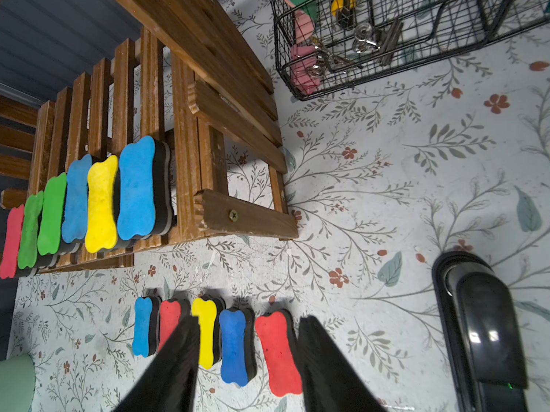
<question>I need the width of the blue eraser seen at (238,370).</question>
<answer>1.4 inches</answer>
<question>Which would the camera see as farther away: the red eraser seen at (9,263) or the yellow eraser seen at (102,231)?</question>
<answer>The red eraser</answer>
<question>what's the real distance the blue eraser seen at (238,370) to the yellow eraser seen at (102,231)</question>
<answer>8.0 inches</answer>
